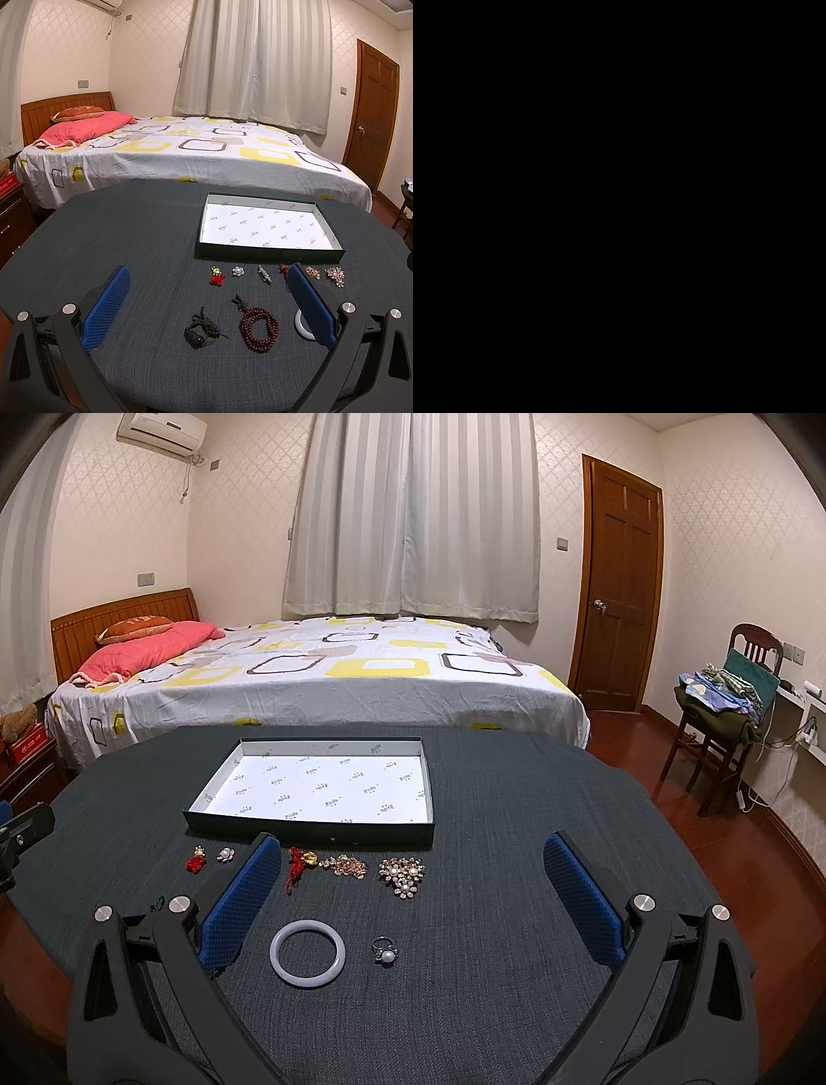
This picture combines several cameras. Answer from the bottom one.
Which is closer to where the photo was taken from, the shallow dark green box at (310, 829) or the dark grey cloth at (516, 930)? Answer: The dark grey cloth
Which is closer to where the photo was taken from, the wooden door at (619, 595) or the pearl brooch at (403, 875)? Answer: The pearl brooch
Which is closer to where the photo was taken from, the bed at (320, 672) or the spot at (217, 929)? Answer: The spot at (217, 929)
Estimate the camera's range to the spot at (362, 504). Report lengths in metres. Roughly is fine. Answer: 1.54m
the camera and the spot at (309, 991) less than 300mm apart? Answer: Yes
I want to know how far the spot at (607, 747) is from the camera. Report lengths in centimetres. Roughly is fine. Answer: 172cm
